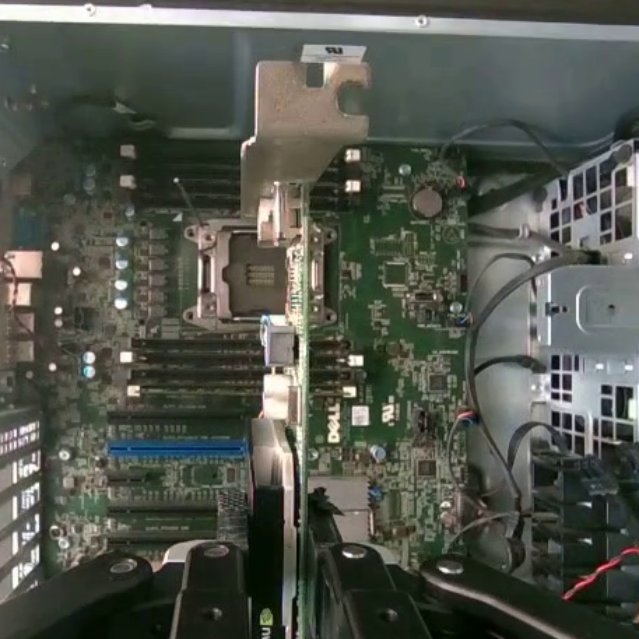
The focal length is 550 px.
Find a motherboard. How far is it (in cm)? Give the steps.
Pixel: (137, 341)
Edges: (12, 357), (461, 350)
Size in pixels = √((461 − 12)² + (357 − 350)²) = 449 px
Real size ≈ 29.7 cm
Distance from the camera = focal length × real size / size in pixels = 550 × 29.7 / 449 = 36.4 cm
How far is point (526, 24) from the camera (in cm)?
23.1
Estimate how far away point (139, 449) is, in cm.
36.2
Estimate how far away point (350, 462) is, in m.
0.371
